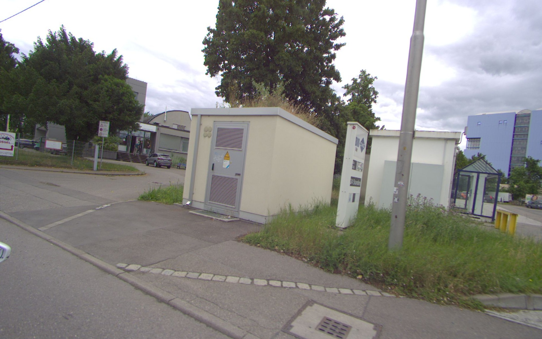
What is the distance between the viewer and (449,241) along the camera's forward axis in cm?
498

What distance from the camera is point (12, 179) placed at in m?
11.3

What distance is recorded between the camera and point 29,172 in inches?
542

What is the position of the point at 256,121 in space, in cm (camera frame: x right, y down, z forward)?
(-40, -138, 718)

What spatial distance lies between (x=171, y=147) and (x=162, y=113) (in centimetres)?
1062

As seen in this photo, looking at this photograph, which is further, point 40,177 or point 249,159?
point 40,177

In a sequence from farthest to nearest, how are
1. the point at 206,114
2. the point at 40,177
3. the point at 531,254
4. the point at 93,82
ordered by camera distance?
the point at 93,82 > the point at 40,177 > the point at 206,114 > the point at 531,254

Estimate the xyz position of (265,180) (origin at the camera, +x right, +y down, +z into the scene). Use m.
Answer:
(-0.17, 0.08, 6.98)

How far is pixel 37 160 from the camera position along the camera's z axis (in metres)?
17.0

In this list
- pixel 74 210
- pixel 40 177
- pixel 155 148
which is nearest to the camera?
pixel 74 210

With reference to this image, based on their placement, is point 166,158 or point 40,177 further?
point 166,158

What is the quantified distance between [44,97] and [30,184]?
8859 millimetres

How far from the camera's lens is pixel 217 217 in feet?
23.3

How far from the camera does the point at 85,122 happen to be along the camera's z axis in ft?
59.6

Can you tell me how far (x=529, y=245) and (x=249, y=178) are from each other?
20.6ft

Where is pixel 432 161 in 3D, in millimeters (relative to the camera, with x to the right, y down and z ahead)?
(5463, -507, 9477)

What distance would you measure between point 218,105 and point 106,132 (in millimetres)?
13608

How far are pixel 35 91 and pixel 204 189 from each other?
50.3 feet

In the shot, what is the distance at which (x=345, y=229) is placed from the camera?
581cm

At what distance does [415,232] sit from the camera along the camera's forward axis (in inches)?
211

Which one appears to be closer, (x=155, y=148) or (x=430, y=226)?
(x=430, y=226)

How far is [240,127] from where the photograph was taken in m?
7.39

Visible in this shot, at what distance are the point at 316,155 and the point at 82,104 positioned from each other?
17.8 m
